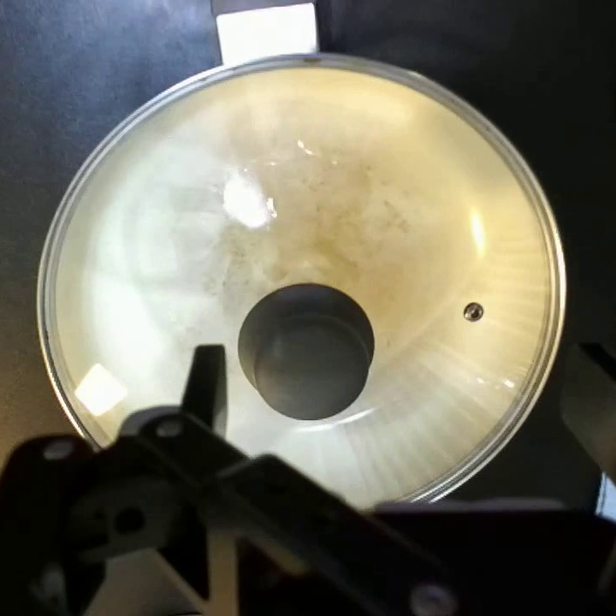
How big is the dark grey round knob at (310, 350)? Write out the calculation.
True size ~ 6.4 cm
Endpoints: (267, 294), (351, 404)
Apparent size = sqrt((351 - 267)**2 + (404 - 294)**2) = 138 px
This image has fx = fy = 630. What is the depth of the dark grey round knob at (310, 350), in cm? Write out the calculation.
Depth = focal length * true size / apparent size = 630 * 6.4 / 138 = 29.2 cm
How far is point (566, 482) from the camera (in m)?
0.444
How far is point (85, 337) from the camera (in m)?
0.377
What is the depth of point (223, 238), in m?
0.371
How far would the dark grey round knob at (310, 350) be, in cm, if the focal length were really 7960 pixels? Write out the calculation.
Depth = focal length * true size / apparent size = 7960 * 6.4 / 138 = 369.2 cm
